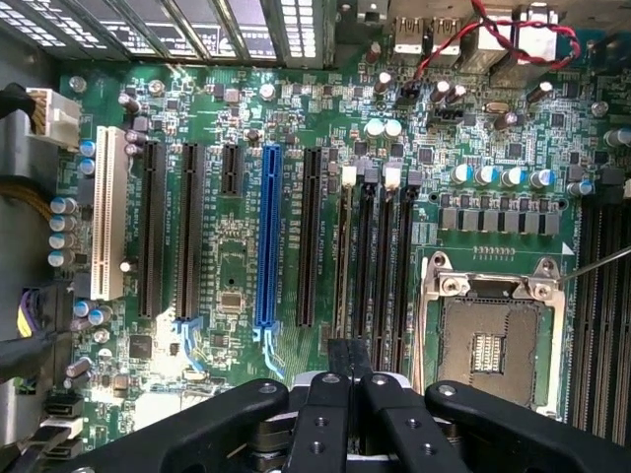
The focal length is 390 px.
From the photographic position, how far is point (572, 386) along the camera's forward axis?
200 mm

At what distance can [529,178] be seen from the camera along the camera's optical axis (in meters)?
0.196

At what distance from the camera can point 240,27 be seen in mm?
169

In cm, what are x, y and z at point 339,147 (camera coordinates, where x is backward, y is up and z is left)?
(-19.8, 4.8, -1.3)

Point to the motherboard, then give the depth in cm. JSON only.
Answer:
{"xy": [246, 325], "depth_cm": 20.2}

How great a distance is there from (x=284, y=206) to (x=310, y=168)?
24 millimetres

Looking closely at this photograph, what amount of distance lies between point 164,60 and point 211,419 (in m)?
0.181

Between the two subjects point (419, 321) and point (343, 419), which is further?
point (419, 321)

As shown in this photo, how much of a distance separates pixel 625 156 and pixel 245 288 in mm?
206

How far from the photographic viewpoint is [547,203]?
0.196m

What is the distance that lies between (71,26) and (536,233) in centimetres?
23.6

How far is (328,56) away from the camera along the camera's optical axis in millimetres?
187

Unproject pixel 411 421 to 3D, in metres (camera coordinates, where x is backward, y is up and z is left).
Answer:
(-0.088, -0.041, -0.022)

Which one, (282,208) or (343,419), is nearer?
(343,419)

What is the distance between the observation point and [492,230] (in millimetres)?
194

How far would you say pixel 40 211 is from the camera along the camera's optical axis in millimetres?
195

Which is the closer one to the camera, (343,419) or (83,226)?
(343,419)

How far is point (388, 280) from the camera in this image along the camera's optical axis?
198 mm
